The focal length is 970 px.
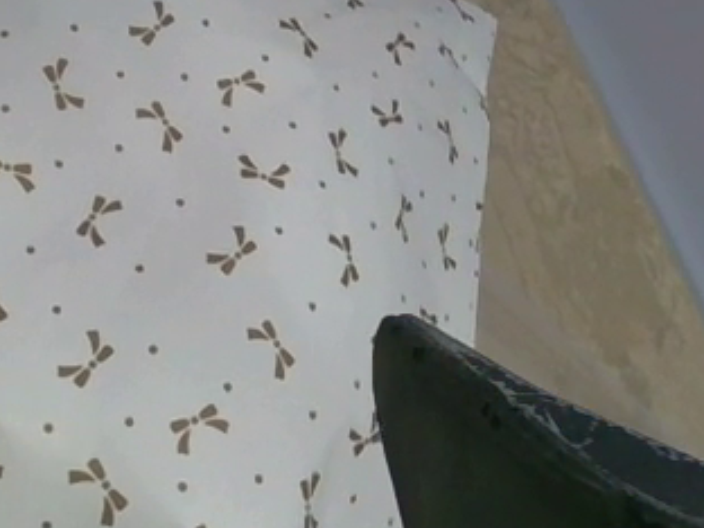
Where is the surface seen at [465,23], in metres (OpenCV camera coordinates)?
(0.047, -0.104, 0.433)

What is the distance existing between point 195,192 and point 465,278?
0.133 meters

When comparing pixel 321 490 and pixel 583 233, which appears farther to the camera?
pixel 583 233

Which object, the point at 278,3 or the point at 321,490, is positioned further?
the point at 278,3

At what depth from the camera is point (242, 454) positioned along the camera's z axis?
0.280 meters

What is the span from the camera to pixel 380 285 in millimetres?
333

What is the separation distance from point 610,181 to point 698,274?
0.085m

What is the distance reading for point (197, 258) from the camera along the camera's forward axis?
0.294 meters

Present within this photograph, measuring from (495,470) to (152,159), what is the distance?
0.698 ft

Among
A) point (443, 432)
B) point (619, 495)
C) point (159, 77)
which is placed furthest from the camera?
point (159, 77)

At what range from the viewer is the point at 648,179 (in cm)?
66.3

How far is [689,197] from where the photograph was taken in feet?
2.179

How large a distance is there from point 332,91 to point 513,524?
25.4cm

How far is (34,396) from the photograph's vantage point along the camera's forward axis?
260mm

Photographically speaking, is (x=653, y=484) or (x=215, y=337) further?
(x=215, y=337)

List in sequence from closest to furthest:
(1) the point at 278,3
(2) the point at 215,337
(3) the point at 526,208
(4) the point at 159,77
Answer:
(2) the point at 215,337
(4) the point at 159,77
(1) the point at 278,3
(3) the point at 526,208

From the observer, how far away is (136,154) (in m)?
0.299

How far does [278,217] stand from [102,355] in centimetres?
7.4

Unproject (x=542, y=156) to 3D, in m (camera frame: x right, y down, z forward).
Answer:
(0.108, -0.065, 0.610)

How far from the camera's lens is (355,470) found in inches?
12.32

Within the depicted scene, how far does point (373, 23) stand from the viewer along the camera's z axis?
1.243 feet

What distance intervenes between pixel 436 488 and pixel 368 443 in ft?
0.621

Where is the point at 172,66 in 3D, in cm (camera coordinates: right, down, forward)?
(-5.9, -6.5, 31.3)
